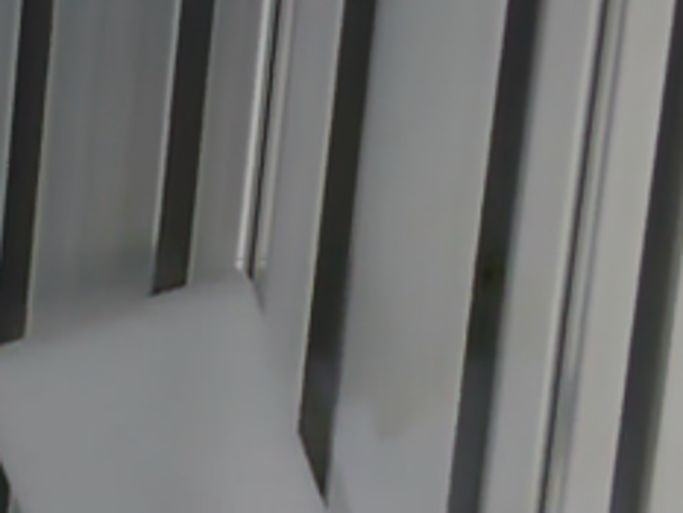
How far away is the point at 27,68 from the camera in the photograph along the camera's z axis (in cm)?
32.3

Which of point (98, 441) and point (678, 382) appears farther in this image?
point (678, 382)

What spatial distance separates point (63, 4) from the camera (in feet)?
1.057

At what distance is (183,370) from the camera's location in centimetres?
33.0

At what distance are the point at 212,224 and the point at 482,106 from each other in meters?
0.073

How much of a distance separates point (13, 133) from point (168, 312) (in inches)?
2.35

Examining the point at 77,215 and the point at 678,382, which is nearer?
the point at 77,215

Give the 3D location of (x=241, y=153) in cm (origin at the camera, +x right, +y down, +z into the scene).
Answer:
(-2.5, -2.6, 33.1)

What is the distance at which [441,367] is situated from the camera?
343mm

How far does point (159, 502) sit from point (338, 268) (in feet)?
0.245

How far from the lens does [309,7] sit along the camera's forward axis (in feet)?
1.082

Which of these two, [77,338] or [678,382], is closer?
[77,338]

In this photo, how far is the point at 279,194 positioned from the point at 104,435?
0.075m

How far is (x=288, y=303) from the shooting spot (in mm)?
337

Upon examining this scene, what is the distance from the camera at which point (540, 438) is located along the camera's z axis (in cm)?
34.7

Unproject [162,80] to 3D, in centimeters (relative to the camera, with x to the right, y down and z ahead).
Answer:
(-4.4, -4.4, 32.7)

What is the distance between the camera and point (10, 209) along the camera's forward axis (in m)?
0.325

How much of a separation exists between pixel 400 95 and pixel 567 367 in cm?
8.1

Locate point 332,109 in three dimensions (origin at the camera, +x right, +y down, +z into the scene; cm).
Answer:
(-0.2, -3.7, 33.3)

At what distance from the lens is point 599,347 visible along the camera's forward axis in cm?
34.7
